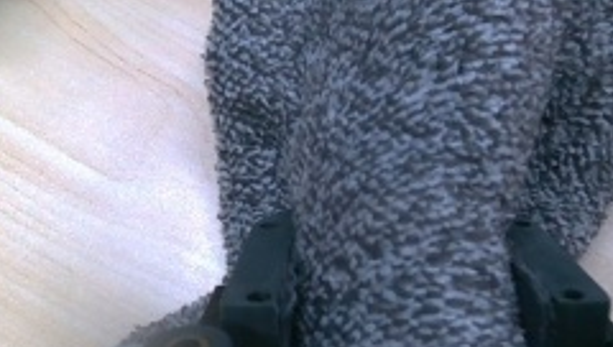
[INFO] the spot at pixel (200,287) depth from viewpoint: 0.11 m
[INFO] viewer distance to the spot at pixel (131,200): 0.13 m
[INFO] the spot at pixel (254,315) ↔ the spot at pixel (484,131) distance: 0.04 m
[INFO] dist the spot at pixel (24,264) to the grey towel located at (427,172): 0.09 m
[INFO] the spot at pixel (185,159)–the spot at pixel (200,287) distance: 0.03 m
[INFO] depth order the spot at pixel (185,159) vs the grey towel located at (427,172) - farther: the spot at pixel (185,159)
